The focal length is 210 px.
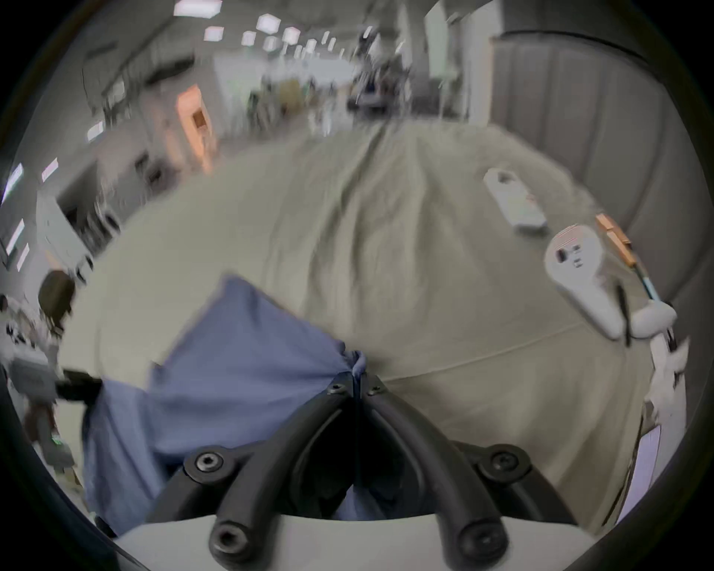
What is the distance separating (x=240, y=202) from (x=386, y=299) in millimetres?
316

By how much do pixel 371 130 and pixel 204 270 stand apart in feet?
1.485

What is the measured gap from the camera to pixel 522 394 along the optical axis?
0.344 feet

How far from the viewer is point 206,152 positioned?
403.5cm

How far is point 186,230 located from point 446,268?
0.450 meters

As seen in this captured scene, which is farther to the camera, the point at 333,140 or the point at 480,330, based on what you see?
the point at 333,140

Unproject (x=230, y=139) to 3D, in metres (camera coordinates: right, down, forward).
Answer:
(-3.413, -3.929, 4.098)

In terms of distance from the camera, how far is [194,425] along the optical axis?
0.116 meters

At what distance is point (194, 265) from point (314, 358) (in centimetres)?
24.5

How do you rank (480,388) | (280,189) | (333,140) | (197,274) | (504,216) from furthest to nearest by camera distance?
(333,140) > (280,189) > (197,274) > (504,216) > (480,388)

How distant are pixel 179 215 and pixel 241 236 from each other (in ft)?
1.108

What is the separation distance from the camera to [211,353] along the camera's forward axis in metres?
0.155

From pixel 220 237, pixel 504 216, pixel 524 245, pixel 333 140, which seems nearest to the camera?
pixel 524 245

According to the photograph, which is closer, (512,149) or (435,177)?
(435,177)

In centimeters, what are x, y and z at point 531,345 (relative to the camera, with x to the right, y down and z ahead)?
(13.4, 4.6, 12.1)

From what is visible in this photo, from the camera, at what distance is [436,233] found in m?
0.196

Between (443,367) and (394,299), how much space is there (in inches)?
2.58

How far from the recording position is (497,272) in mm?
160

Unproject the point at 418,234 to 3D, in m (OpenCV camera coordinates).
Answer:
(0.060, -0.050, 0.198)

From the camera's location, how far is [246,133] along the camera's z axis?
3903 mm

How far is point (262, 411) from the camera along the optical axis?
4.91 inches

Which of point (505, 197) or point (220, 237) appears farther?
point (220, 237)

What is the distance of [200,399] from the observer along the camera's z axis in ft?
0.426
